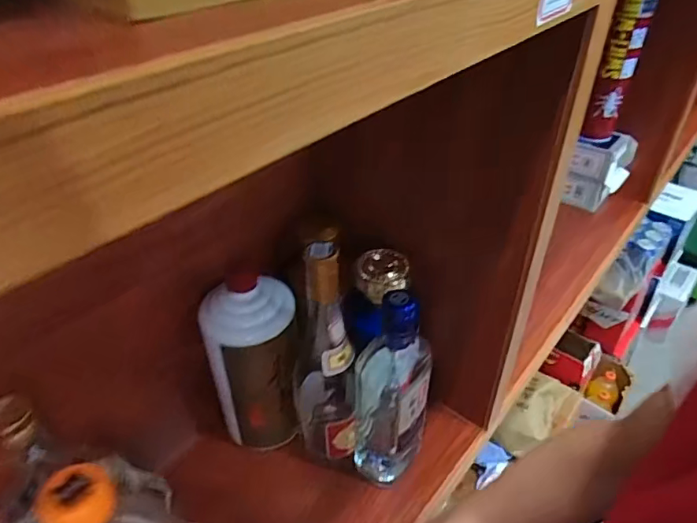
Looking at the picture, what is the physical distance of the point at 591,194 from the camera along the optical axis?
94.5 centimetres

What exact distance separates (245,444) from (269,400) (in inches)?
2.42

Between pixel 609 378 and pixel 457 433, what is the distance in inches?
47.60

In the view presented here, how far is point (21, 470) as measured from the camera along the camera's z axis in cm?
38.2

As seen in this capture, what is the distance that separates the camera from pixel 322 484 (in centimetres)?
54.2

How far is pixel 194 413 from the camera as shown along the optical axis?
1.866 feet

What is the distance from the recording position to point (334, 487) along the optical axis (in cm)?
53.9

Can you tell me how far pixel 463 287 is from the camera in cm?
61.7

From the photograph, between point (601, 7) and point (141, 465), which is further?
point (141, 465)

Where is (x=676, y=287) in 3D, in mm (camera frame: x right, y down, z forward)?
(1309, 102, 2012)

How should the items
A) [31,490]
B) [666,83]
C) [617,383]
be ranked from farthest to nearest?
1. [617,383]
2. [666,83]
3. [31,490]

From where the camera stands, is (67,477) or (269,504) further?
(269,504)

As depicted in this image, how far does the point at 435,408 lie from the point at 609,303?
1110 millimetres

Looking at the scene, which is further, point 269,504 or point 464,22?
point 269,504

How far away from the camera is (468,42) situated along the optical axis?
20.6cm

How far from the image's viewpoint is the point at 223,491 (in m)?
0.520

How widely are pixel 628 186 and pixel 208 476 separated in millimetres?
893

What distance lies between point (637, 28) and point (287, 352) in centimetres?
76.9

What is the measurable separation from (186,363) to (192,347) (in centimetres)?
1.8

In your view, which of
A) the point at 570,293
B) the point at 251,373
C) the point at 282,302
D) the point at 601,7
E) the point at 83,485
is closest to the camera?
the point at 83,485

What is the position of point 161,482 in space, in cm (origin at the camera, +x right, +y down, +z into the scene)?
(-18.6, 22.0, 50.1)

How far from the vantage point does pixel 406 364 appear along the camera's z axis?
47.8cm

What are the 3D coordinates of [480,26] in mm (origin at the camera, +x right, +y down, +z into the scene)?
(54, -96, 207)
